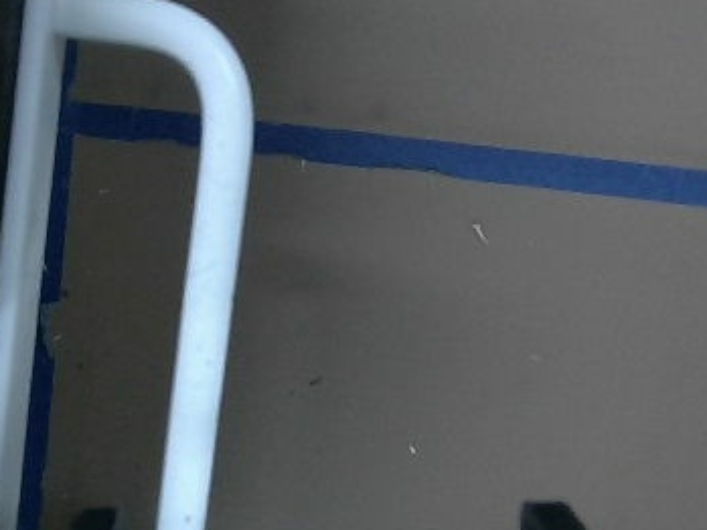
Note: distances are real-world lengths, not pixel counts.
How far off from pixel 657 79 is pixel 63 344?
17.9 cm

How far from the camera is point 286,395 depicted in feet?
0.878

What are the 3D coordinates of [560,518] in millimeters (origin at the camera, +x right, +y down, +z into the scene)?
(31, 39, 152)

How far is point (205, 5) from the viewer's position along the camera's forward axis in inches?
9.96

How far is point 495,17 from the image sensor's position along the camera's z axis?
25.3 centimetres

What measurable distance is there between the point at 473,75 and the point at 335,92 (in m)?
0.037

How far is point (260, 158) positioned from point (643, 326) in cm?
11.3

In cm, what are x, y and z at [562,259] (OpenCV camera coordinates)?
(5.6, -0.2, 26.2)

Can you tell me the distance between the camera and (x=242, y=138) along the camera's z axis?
128mm

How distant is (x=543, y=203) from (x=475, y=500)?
85mm

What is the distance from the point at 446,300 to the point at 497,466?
1.91 inches

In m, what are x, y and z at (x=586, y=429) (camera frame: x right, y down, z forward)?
(0.063, 0.045, 0.269)

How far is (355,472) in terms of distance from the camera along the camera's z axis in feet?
0.888

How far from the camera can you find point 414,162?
25.9 cm

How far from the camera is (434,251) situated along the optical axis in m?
0.262

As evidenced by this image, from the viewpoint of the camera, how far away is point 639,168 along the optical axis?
0.259 m

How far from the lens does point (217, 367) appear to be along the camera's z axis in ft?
0.444

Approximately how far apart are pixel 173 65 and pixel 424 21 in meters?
0.070
